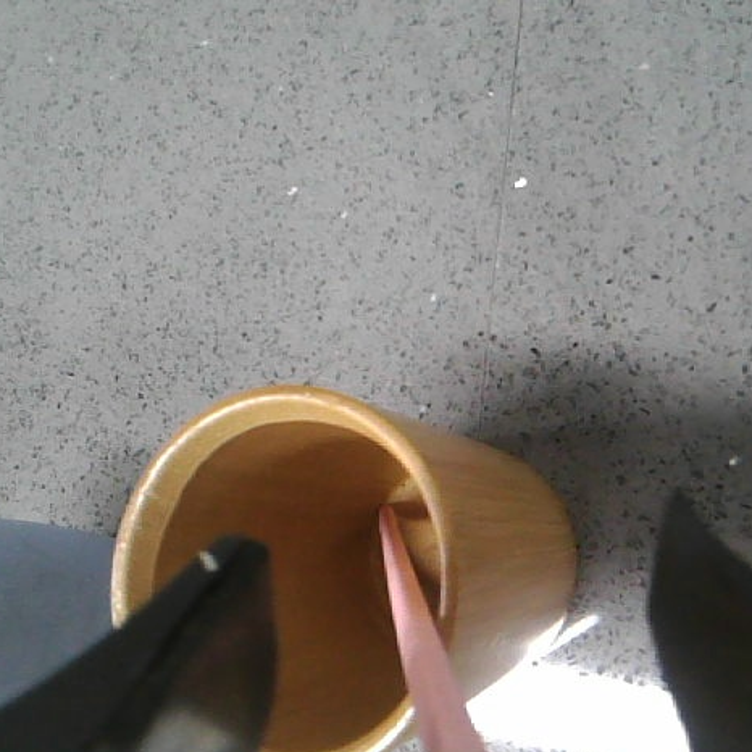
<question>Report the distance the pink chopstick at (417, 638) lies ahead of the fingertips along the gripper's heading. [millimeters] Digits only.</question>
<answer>15</answer>
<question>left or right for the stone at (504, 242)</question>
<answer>right</answer>
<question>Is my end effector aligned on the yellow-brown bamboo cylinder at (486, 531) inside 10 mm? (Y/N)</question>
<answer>N</answer>
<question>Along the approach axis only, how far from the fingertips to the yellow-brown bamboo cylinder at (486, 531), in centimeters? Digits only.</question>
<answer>5.2</answer>
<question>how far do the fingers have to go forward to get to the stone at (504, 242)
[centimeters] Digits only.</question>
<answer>20.4</answer>
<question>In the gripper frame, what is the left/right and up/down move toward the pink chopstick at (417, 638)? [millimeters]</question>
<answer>7 left, 22 down</answer>
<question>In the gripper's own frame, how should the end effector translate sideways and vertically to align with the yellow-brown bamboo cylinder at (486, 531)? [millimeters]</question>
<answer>7 right, 23 down</answer>
